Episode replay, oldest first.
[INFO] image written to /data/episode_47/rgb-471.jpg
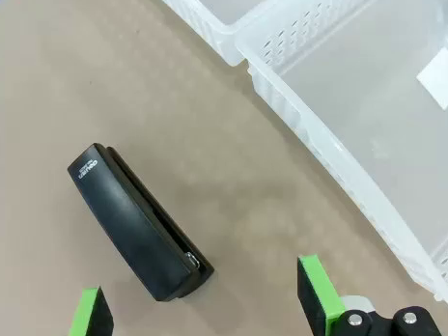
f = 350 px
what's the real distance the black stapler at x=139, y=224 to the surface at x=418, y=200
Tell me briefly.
Somewhere around 20.0 cm.
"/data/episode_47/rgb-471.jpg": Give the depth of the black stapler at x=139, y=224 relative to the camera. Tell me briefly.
I'd estimate 19.9 cm.
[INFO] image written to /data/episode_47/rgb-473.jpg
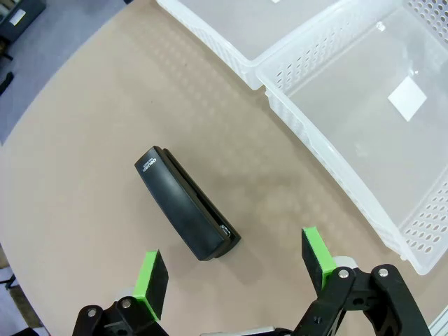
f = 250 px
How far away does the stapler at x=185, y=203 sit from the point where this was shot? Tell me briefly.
About 20.5 cm from the camera.
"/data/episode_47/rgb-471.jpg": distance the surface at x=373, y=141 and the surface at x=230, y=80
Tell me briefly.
It comes to 11.5 cm.
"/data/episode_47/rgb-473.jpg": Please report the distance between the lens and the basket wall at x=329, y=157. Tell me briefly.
16.8 cm from the camera.
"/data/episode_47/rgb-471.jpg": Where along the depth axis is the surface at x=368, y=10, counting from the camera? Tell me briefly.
About 25.8 cm from the camera.
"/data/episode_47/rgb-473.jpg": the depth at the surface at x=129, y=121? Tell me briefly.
About 27.2 cm from the camera.
